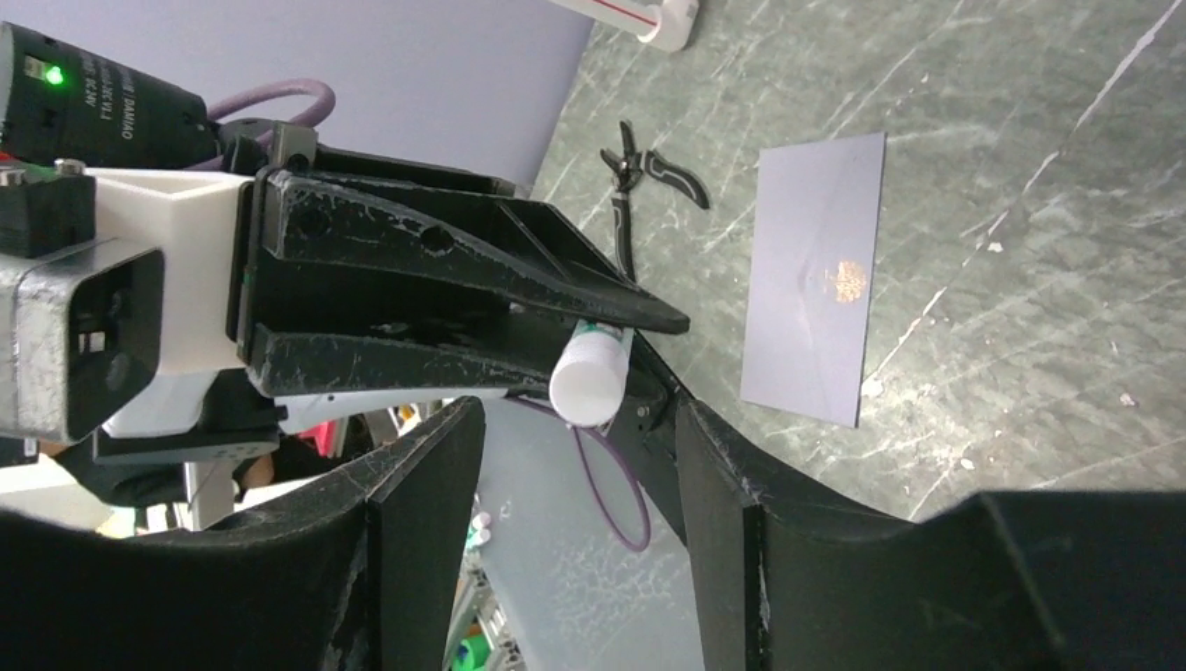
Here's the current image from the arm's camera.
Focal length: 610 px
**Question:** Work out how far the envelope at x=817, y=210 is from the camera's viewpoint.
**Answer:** Roughly 481 millimetres from the viewpoint.

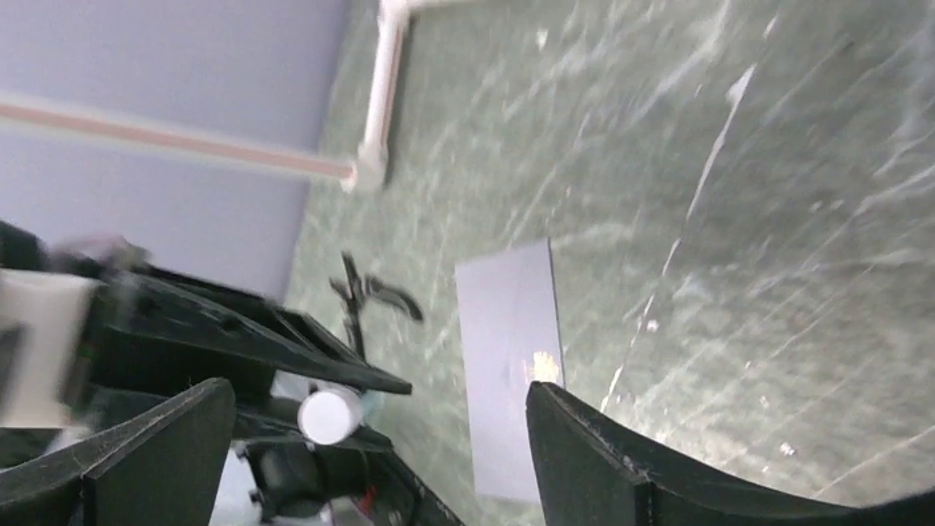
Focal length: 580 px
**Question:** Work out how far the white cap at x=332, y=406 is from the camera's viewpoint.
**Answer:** Roughly 216 millimetres from the viewpoint.

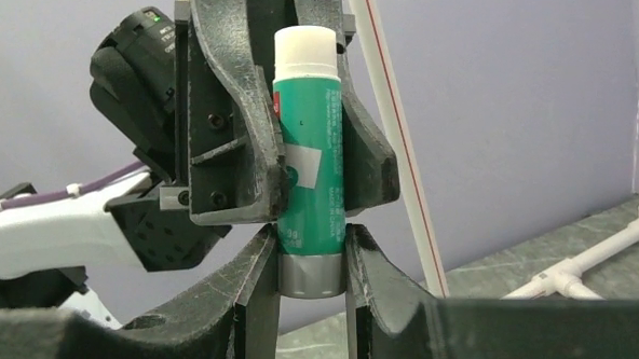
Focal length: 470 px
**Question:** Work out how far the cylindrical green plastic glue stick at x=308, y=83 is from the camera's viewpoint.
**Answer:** Roughly 129 millimetres from the viewpoint.

